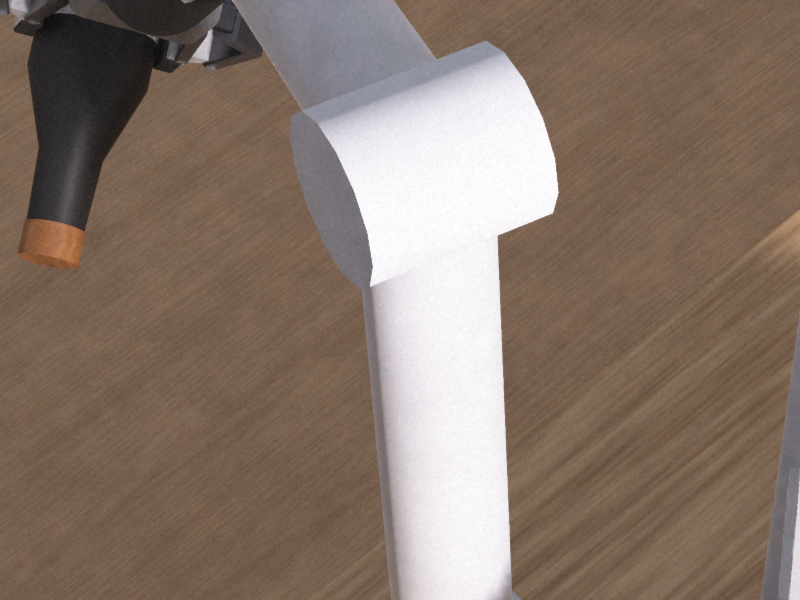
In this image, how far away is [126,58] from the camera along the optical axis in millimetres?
1362

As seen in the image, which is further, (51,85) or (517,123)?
(51,85)

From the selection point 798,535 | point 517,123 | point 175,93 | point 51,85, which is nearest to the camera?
point 517,123

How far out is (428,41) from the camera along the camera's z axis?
2.574 metres

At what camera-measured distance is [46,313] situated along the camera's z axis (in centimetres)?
238.3

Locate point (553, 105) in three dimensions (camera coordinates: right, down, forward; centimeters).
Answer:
(13.7, -17.4, 252.0)

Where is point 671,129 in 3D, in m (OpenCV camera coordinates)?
(0.240, -0.151, 2.498)

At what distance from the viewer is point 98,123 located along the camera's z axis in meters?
1.362

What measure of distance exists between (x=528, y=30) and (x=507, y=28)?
1.9 centimetres

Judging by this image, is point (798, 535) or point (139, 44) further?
point (139, 44)

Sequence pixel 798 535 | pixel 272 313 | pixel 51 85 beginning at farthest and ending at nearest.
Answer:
pixel 272 313 > pixel 51 85 > pixel 798 535

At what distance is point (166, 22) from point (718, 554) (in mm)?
374

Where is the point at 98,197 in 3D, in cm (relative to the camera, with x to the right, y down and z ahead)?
(-26.3, -8.9, 246.4)

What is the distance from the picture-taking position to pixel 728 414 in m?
1.410

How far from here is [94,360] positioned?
2.350m

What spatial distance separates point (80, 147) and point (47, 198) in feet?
0.096

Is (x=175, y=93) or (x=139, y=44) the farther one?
(x=175, y=93)

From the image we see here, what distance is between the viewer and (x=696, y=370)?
56.22 inches

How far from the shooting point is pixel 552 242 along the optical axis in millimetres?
2419

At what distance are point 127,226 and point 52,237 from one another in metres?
1.091

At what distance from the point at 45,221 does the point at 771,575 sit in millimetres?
383

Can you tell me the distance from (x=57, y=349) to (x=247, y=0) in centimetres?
133.2

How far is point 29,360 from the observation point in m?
2.352
